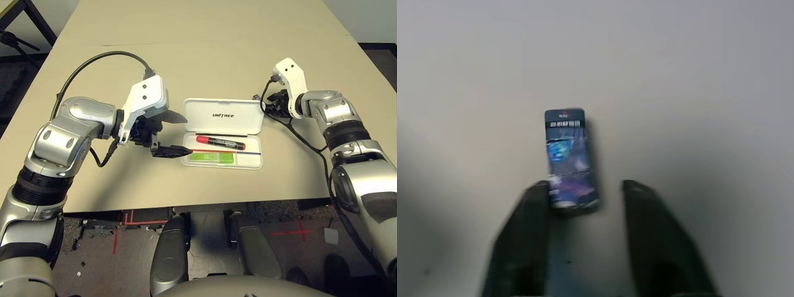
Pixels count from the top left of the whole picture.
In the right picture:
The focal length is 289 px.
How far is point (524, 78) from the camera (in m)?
0.123
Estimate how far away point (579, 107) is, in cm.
12.1
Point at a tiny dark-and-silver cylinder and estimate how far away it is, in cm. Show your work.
Pixel: (569, 157)
Endpoints: (567, 109), (577, 213)
Apparent span = √((577 - 567)² + (213 - 109)²) = 104 px
Real span ≈ 4.0 cm
Depth = focal length · real span / apparent span = 289 · 4.0 / 104 = 11.1 cm
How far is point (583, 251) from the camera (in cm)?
10.9
